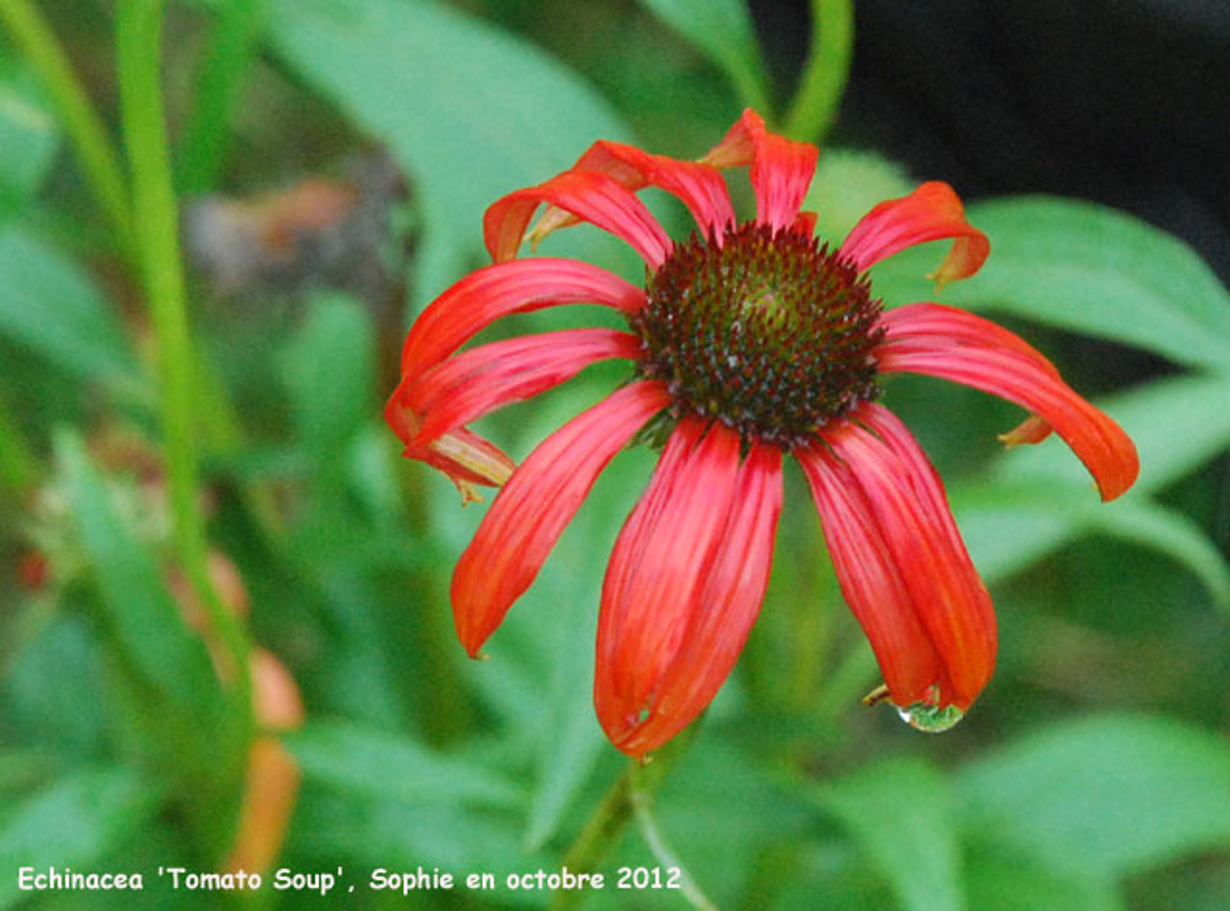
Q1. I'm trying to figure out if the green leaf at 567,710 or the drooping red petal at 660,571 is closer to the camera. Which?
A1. The drooping red petal

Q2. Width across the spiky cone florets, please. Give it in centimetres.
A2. 3.2 cm

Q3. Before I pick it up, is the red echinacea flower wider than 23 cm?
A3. No

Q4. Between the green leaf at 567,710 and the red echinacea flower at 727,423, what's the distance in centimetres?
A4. 5.8 cm

